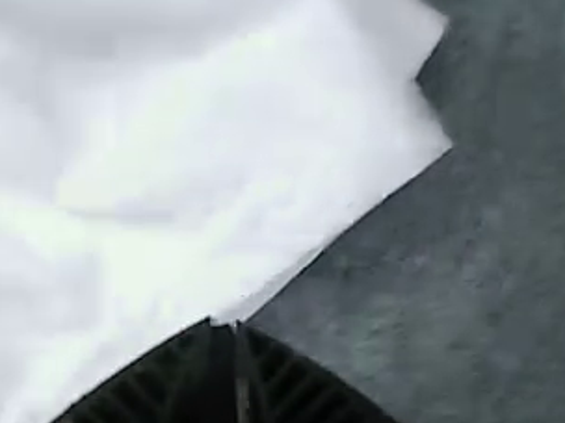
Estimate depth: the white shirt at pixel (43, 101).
roughly 8.0 in
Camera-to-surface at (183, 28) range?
roughly 7.9 in
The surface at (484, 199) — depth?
roughly 8.7 in
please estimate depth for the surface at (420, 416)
roughly 9.5 in
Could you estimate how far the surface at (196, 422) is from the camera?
roughly 4.8 in
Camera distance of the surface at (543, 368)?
roughly 9.4 in
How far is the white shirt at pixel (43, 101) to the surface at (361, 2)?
roughly 3.1 in
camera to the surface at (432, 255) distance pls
roughly 8.8 in
